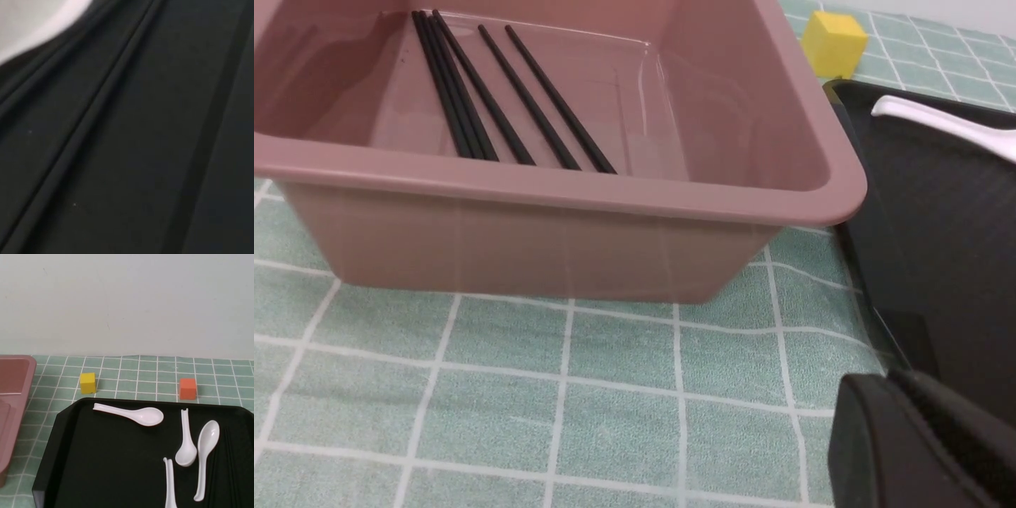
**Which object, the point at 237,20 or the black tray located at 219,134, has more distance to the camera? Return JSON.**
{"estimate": "point at 237,20"}

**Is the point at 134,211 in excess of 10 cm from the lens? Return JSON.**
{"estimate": true}

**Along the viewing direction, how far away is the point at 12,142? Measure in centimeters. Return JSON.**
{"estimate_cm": 32.9}

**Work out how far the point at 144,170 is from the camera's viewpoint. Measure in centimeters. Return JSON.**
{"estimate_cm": 31.3}

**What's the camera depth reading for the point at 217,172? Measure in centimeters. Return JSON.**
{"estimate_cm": 27.8}

